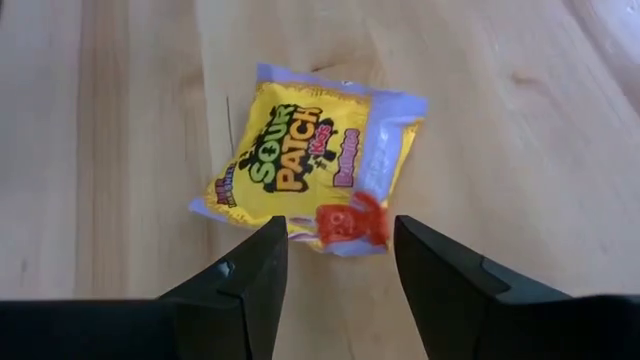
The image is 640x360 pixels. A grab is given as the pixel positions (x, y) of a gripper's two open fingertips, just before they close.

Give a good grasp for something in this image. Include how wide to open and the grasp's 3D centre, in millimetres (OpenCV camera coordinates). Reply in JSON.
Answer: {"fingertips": [[227, 137], [423, 185]], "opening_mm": 90, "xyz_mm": [0, -8, 140]}

